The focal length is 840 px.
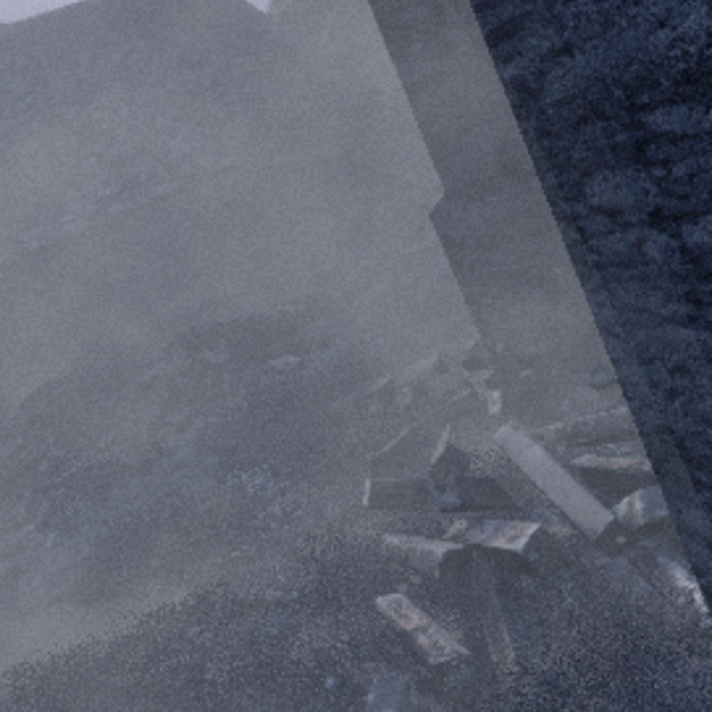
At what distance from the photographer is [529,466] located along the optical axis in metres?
6.62

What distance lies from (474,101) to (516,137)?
454 mm

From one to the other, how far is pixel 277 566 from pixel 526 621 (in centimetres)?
223

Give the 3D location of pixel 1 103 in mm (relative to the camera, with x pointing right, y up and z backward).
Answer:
(-9483, 6712, -20786)

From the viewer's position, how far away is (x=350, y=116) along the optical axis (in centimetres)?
2142

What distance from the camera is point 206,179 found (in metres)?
19.7

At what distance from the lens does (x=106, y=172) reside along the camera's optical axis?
19555mm

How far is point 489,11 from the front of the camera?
3.14 m

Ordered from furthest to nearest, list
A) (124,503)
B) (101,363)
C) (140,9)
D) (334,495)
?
1. (140,9)
2. (101,363)
3. (124,503)
4. (334,495)

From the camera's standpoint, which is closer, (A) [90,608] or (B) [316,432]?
(A) [90,608]

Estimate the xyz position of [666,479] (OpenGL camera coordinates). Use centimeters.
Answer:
(125, -46, -377)

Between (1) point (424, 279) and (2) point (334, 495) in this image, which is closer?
(2) point (334, 495)

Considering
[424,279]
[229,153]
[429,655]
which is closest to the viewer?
[429,655]

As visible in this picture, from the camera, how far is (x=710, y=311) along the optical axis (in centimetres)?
308

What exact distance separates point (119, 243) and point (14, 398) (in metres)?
4.40

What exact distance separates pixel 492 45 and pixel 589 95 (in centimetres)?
48

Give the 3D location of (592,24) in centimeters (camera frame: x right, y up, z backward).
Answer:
(80, 114, -280)

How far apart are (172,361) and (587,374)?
25.1 feet

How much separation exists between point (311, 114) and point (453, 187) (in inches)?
596

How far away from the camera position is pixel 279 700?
18.2ft

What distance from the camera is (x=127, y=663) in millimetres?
6876

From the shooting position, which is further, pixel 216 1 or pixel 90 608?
pixel 216 1

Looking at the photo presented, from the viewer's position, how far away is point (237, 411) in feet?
34.4
